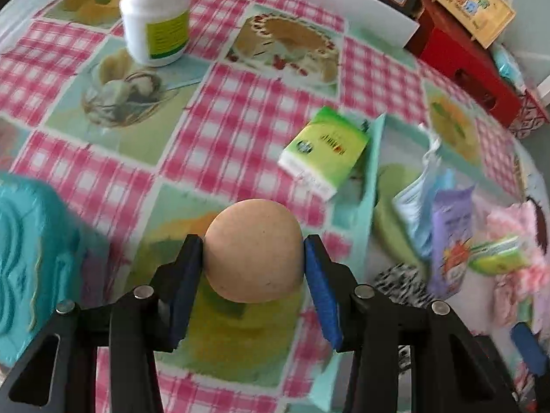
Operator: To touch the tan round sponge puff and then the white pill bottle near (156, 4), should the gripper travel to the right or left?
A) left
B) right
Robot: A
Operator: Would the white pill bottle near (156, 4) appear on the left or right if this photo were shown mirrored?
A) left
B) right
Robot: B
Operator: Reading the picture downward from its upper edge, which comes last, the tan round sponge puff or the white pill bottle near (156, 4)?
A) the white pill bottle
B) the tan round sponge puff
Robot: B
